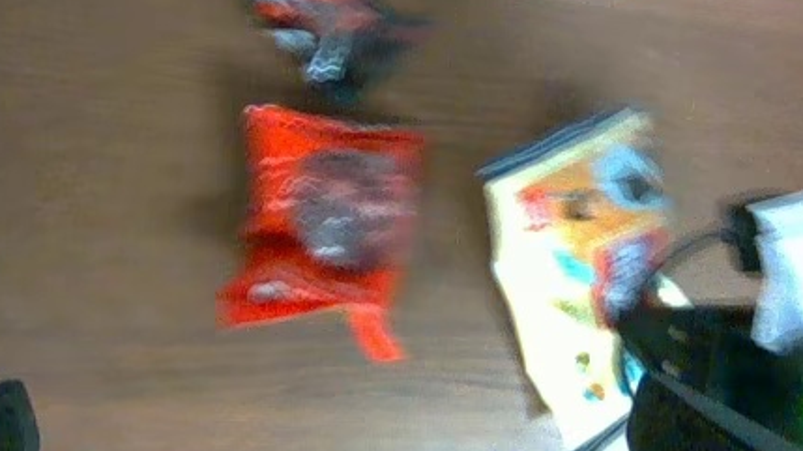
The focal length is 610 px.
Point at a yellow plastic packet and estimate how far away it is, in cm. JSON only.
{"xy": [573, 188], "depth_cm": 41.6}
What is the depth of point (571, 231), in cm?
41.7
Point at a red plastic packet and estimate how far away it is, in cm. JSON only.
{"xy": [328, 229], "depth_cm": 35.2}
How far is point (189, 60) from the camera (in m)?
0.38
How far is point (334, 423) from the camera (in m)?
0.40
